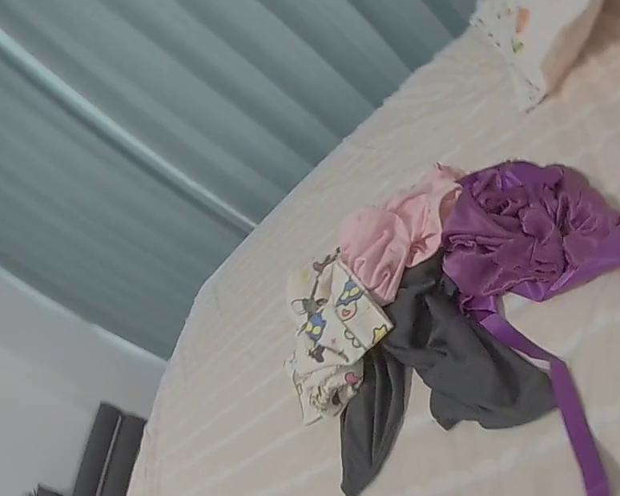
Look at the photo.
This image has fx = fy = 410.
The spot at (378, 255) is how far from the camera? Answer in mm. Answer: 477
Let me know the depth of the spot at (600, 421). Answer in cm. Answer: 22.7
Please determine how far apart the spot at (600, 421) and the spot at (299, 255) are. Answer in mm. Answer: 864
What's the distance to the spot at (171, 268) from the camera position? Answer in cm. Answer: 250.8
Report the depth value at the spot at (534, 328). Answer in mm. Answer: 332
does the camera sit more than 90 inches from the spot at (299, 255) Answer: no
